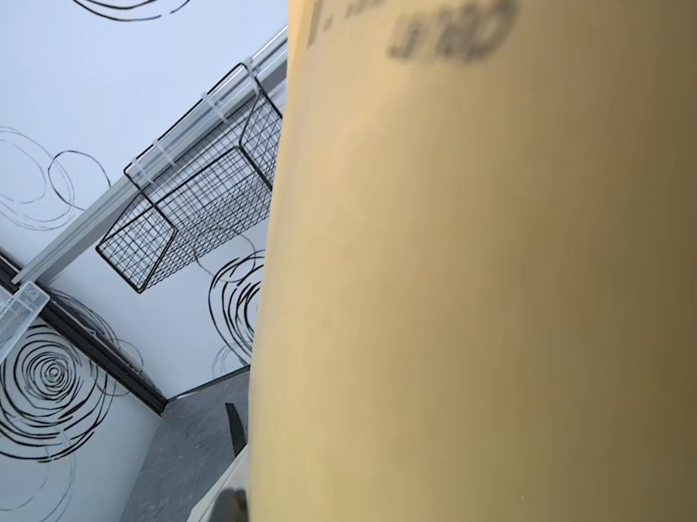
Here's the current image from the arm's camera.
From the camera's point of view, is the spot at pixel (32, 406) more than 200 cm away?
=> nope
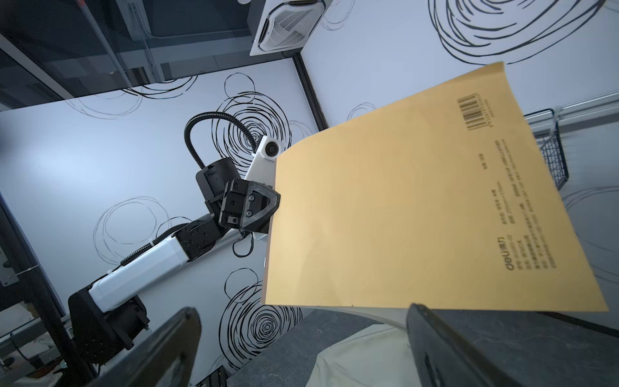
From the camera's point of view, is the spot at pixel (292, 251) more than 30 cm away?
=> nope
